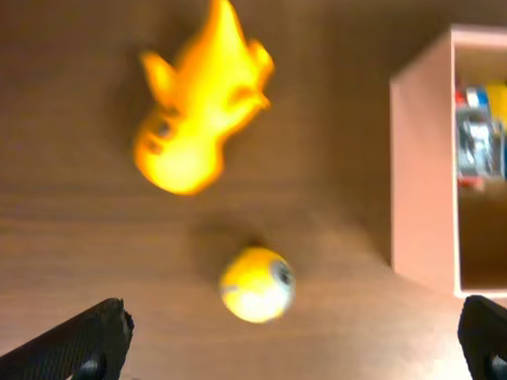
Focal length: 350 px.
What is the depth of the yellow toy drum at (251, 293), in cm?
26.0
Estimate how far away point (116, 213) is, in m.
0.30
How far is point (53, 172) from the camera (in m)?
0.30
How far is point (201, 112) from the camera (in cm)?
26.1
